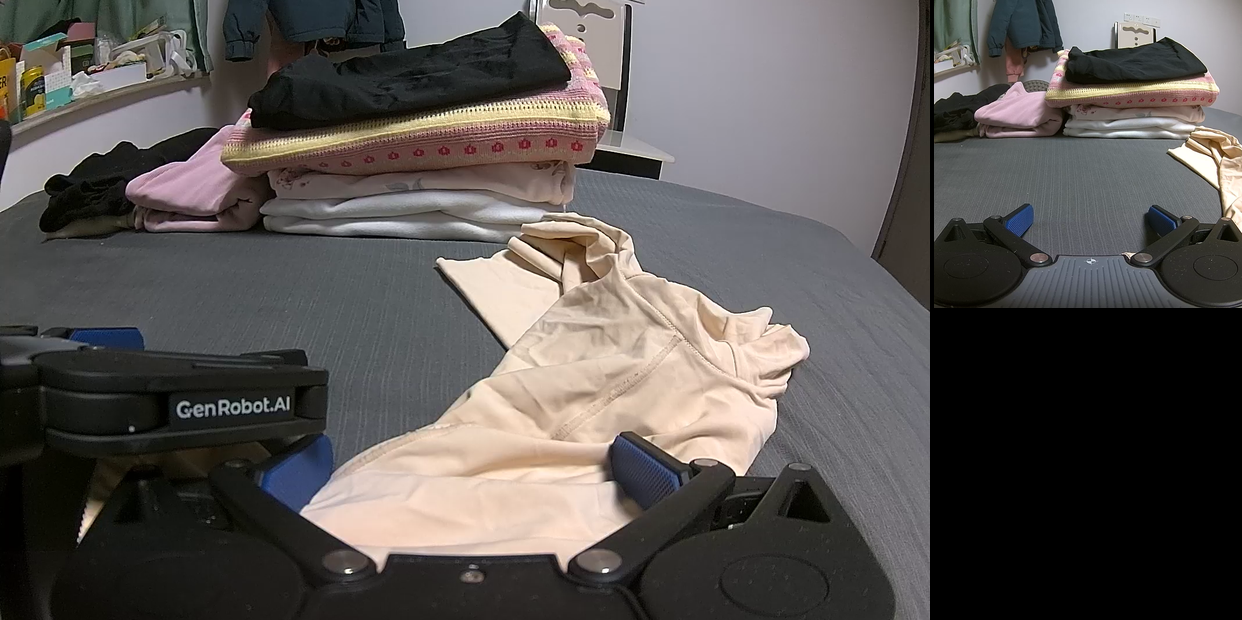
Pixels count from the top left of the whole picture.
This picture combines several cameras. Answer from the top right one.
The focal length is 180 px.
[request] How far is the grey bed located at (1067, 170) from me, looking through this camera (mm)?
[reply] It's about 187 millimeters away.
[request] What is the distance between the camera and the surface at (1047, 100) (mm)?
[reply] Roughly 223 millimeters from the viewpoint.
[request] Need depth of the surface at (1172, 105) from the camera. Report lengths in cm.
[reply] About 23.2 centimeters from the camera.
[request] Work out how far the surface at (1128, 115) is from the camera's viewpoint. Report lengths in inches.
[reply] Estimated at 9.2 inches.
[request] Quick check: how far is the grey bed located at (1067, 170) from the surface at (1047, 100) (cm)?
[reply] The distance is about 10.3 centimeters.
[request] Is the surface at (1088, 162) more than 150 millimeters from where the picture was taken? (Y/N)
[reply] Y
